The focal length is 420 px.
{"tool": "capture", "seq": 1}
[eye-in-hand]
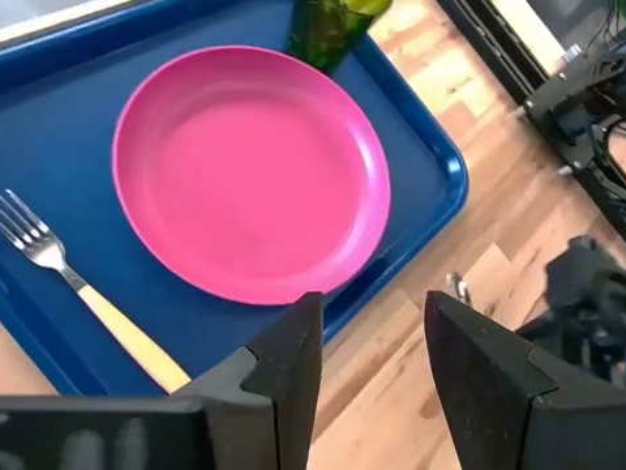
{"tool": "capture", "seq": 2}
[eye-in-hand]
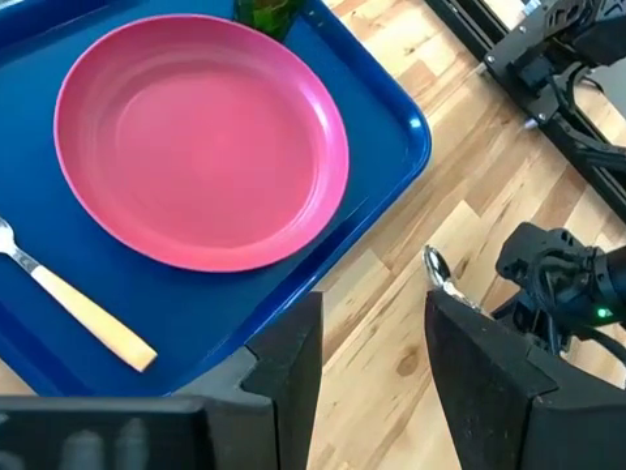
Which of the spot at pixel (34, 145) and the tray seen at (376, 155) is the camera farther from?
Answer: tray seen at (376, 155)
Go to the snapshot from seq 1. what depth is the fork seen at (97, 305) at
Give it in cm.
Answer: 33.4
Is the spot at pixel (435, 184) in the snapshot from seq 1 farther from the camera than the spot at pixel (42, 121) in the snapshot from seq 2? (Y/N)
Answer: Y
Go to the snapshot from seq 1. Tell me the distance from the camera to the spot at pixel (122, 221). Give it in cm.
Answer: 37.0
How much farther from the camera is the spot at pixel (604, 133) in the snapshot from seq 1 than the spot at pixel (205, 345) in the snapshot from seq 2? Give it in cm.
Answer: 21.5
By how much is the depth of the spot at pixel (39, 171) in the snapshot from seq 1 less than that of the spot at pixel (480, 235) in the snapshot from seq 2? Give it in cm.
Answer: 14.2
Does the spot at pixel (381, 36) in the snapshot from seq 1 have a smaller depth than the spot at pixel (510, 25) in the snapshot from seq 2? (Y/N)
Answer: Y
